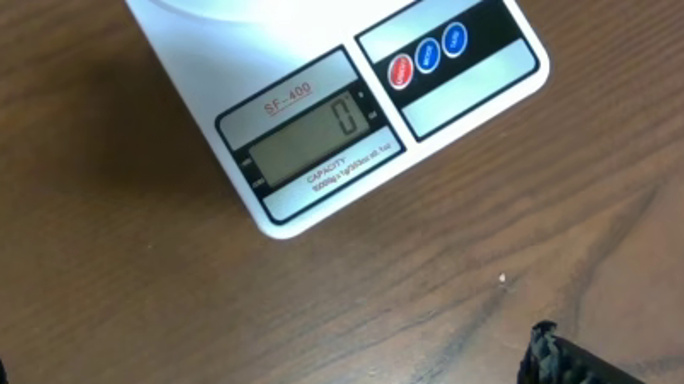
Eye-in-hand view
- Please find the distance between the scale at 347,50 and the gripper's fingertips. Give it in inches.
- The scale at 347,50 is 7.0 inches away.
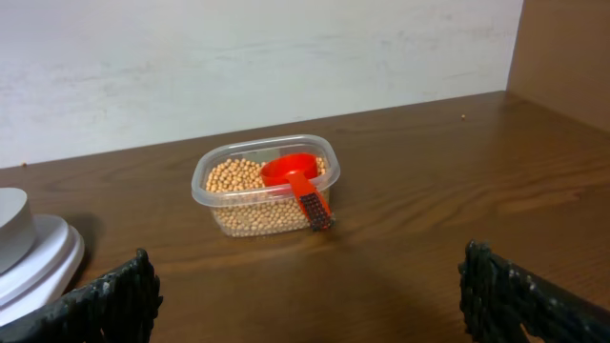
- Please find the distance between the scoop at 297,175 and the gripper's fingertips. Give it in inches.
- The scoop at 297,175 is 8.4 inches away.
